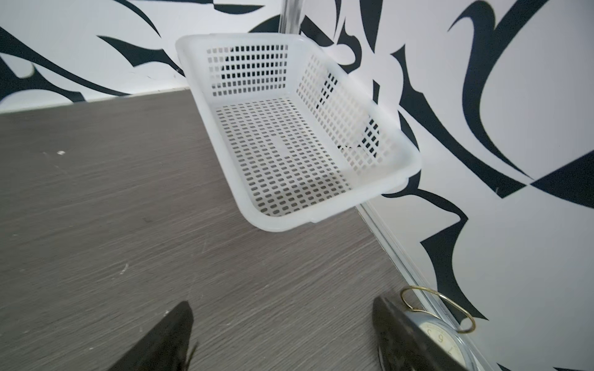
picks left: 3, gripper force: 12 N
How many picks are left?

There are 3 picks left.

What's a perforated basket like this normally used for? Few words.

holding or draining items

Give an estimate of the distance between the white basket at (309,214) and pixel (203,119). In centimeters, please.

16.4 cm

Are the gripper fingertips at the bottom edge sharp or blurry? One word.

Blurry

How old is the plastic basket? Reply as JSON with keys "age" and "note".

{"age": null, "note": "can't tell from a photo"}

